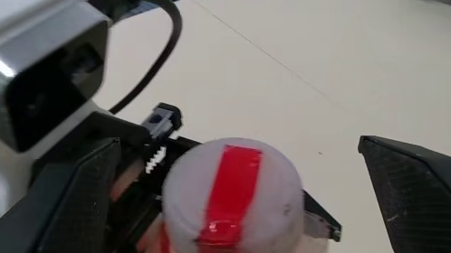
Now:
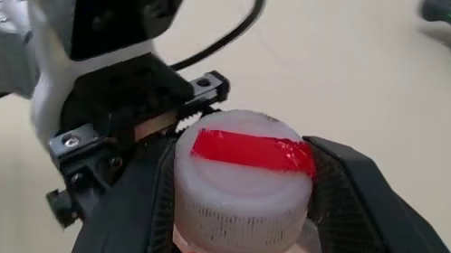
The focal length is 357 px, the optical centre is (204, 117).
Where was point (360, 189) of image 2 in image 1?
on the gripper
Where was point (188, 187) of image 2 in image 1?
moved
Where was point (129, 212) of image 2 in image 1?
on the gripper
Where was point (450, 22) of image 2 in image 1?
out of view
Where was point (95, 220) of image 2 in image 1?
on the gripper
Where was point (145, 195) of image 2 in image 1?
on the gripper
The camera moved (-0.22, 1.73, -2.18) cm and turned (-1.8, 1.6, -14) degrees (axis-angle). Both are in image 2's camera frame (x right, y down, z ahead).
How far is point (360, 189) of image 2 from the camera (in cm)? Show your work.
Same point in image 1: it moves with the camera, so can't triangulate
Estimated depth ≈ 6.9 cm
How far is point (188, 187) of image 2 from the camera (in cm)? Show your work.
Same point in image 1: it moved, so can't triangulate
Estimated depth ≈ 8.3 cm
